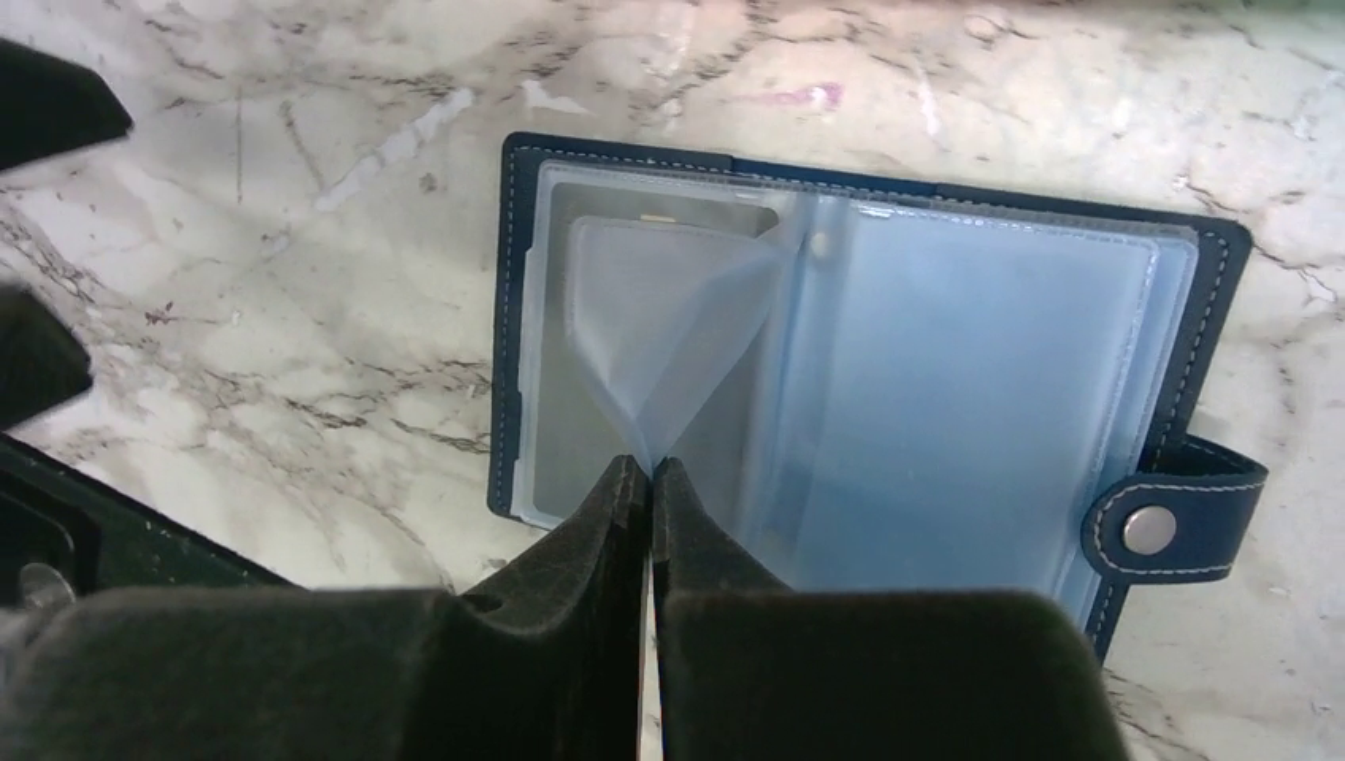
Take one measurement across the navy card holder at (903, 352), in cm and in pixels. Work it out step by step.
Real span ≈ 16.8 cm
Edge pixels: (495, 350), (1216, 444)
Apparent span = sqrt((1216 - 495)^2 + (444 - 350)^2) = 727 px
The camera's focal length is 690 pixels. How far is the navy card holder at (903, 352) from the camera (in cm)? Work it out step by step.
Depth = focal length * real span / apparent span = 690 * 16.8 / 727 = 15.9 cm
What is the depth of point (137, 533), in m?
0.256
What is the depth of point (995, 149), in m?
0.140
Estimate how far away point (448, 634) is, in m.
0.033
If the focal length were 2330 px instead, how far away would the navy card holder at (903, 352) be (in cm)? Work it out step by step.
Depth = focal length * real span / apparent span = 2330 * 16.8 / 727 = 53.8 cm
